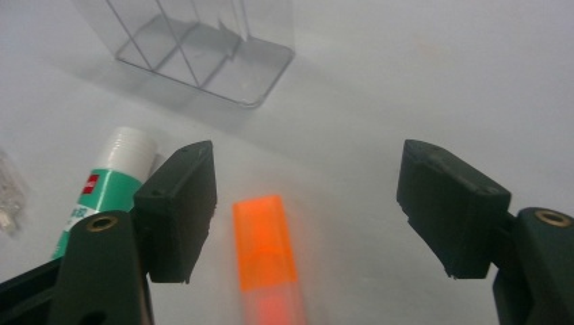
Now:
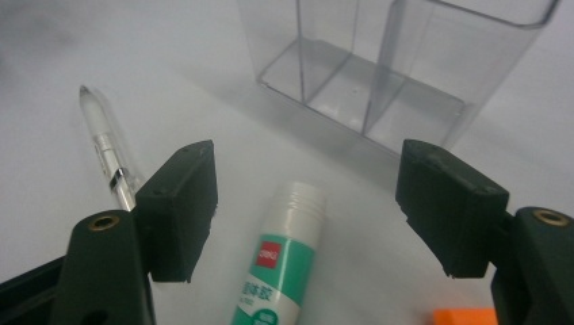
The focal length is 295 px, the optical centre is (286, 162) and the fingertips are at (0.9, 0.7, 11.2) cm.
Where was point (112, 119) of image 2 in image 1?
out of view
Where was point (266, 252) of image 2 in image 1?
[88, 183]
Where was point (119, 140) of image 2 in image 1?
out of view
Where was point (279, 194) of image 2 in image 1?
[108, 139]
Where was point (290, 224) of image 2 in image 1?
[112, 158]
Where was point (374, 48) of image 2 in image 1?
[216, 16]
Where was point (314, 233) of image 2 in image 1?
[138, 165]
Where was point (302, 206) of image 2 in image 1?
[126, 145]
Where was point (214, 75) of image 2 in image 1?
[77, 59]
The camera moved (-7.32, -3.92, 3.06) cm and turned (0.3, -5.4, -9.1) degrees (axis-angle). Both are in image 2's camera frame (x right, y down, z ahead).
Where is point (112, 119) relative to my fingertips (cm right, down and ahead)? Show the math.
In image 1: out of view, so can't triangulate
Estimated depth ~ 19.2 cm
Right of the camera = (x - centre x) * depth / focal length = (112 - 286) * 19.2 / 295 = -11.3 cm
Down from the camera = (y - centre y) * depth / focal length = (119 - 162) * 19.2 / 295 = -2.8 cm
From the fingertips = (right, down, depth) - fingertips = (-11.3, -2.8, 19.2) - (0.9, 0.7, 11.2) = (-12.2, -3.5, 8.0) cm
Would the fingertips close on that exact spot? no
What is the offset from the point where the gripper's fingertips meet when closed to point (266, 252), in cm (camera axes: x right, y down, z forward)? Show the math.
In image 1: (88, 183)
Lens distortion: small
Corrected for the turn = (88, 183) rotated by (-0.3, 5.4, 9.1) degrees = (125, 156)
Disparity in x = 125 - 266 = -141 px
Pixels from centre = 125 - 286 = -161 px
Depth = (focal length * move right - pixels from centre * move ahead) / disparity = (295 * (-7.32) - (-161) * 3.06) / (-141) = (-2159.4 - (-492.66)) / (-141) = -1666.74 / (-141) = 11.8 cm
Right of the camera = (x - centre x) * depth / focal length = (266 - 286) * 11.8 / 295 = -0.8 cm
Down from the camera = (y - centre y) * depth / focal length = (252 - 162) * 11.8 / 295 = 3.6 cm
From the fingertips = (right, down, depth) - fingertips = (-0.8, 3.6, 11.8) - (0.9, 0.7, 11.2) = (-1.7, 2.9, 0.6) cm
Would the fingertips close on that exact spot? no
